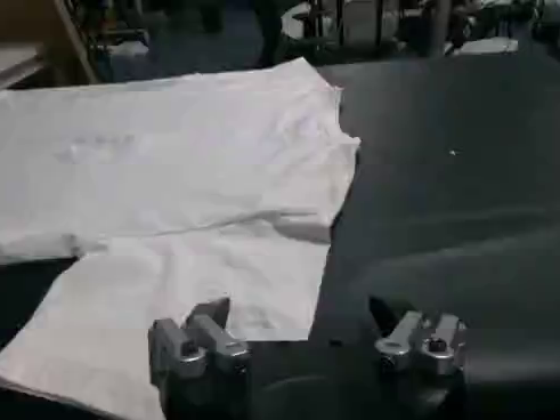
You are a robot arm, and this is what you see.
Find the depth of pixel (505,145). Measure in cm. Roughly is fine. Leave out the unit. 41
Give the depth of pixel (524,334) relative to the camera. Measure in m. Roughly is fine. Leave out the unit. 0.21
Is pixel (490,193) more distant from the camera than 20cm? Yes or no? yes
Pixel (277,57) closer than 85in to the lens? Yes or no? yes
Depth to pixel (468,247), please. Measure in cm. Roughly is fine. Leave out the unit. 28
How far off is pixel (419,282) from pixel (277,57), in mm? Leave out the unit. 1585
